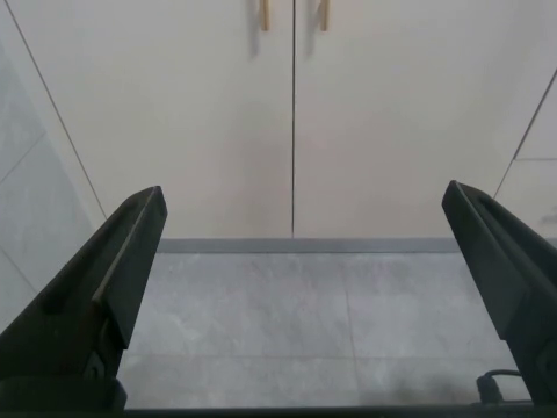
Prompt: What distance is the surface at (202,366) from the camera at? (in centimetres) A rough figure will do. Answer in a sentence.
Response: The camera is separated from the surface at (202,366) by 75 centimetres.

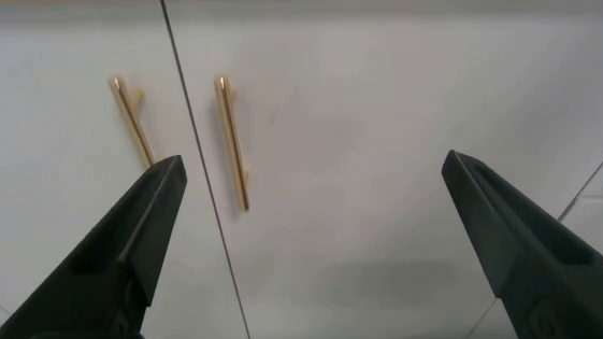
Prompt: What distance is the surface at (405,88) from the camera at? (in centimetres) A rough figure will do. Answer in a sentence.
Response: The camera is separated from the surface at (405,88) by 27 centimetres.

